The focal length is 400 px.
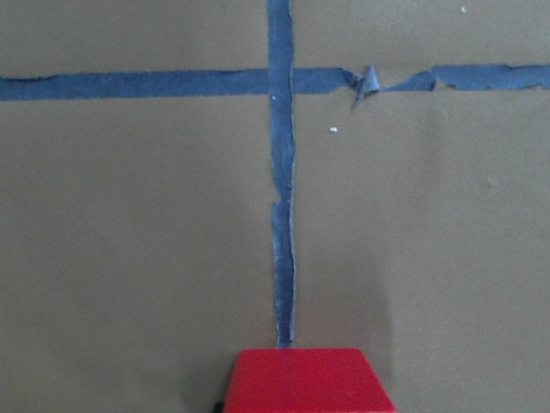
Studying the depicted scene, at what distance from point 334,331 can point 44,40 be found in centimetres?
16.4

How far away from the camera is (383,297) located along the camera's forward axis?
0.161 meters

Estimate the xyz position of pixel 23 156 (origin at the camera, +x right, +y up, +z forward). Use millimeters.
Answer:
(-100, 21, 159)

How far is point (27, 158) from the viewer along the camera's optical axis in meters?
0.159

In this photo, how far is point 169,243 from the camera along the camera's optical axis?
6.30 inches

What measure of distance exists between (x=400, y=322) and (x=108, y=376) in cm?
12.0

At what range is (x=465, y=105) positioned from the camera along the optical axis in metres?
0.159

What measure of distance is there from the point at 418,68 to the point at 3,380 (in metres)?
0.209

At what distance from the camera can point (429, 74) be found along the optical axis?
6.25 inches

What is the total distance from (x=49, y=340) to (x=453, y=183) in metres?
0.174

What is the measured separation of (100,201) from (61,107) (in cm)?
4.0

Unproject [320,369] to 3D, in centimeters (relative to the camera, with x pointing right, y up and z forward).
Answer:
(1.6, -5.7, 14.2)

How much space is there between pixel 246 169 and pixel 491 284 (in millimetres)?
109

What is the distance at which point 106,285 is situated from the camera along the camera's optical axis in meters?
0.160

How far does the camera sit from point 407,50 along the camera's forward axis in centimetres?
15.9

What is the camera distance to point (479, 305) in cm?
16.1

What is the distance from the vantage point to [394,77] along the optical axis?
0.521 feet

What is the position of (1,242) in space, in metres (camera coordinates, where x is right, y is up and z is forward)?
(-0.110, -0.013, 0.160)
